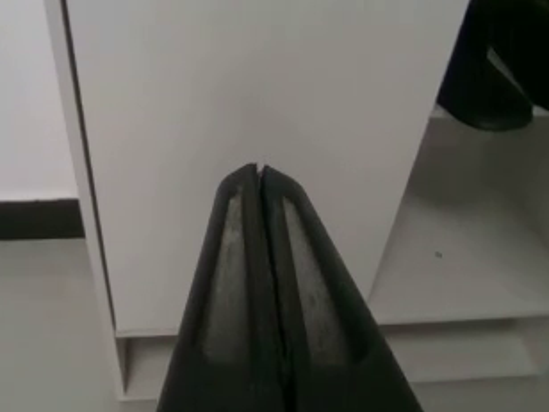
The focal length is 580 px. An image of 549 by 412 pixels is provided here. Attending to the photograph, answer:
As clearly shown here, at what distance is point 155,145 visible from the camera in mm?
392

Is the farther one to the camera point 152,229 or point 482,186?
point 482,186

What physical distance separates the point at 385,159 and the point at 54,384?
48.1cm

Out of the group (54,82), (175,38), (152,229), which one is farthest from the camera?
(54,82)

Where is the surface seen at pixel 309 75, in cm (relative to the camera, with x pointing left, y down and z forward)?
(-2.1, -8.4, 38.1)

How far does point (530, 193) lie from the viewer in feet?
2.469

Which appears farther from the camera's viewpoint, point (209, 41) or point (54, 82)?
point (54, 82)

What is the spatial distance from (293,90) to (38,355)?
1.659 ft

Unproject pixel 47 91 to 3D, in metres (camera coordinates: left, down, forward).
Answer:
(0.269, -0.135, 0.660)

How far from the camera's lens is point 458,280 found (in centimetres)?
67.4

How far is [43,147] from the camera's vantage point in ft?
2.350

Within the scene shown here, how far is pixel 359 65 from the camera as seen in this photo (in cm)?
38.5

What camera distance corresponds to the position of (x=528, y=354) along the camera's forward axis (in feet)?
2.525

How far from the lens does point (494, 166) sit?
31.85 inches

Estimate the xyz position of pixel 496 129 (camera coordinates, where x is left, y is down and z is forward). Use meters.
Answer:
(-0.181, -0.063, 0.501)

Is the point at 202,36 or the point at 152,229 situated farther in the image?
the point at 152,229

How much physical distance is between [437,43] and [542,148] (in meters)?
0.404

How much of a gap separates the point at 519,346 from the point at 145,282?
524 mm

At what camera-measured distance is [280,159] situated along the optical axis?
42.5 centimetres

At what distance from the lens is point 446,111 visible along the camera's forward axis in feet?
1.707

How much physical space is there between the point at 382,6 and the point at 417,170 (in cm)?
45.1

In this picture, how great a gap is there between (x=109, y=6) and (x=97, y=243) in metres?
0.195

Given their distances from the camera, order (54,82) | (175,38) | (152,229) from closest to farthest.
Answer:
(175,38) < (152,229) < (54,82)
